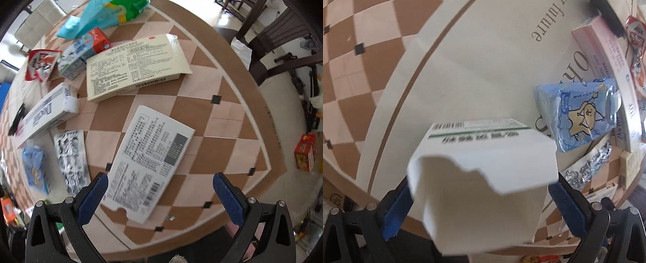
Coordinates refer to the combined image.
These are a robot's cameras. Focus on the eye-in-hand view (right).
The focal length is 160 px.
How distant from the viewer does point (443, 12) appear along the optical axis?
0.376ft

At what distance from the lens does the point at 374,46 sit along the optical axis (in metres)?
0.112

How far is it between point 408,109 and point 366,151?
0.077m

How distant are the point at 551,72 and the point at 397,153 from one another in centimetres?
18.7

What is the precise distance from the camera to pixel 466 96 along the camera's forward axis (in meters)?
0.142

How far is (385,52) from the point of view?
0.117 m

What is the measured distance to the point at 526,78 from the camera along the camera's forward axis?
0.145 m

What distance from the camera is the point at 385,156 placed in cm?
14.5

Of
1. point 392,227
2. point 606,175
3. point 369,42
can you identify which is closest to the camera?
point 392,227

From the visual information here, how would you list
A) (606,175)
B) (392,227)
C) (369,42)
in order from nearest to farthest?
(392,227)
(369,42)
(606,175)

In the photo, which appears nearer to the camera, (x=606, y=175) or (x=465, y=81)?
(x=465, y=81)

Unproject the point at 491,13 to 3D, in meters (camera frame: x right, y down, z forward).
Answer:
(0.007, -0.117, 0.121)

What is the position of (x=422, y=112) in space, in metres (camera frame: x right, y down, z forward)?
(-0.060, -0.018, 0.139)

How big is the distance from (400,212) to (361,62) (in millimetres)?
151

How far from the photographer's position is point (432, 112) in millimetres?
141

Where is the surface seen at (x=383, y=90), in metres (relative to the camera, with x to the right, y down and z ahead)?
(-0.101, -0.040, 0.127)

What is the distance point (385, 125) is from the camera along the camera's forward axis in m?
0.136

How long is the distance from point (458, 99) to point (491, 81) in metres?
0.036

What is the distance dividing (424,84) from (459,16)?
0.251 feet

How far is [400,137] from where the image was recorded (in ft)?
0.467

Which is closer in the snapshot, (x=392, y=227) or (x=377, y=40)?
(x=392, y=227)

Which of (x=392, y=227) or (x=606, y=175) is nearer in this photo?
(x=392, y=227)

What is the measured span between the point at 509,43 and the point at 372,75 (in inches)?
5.65
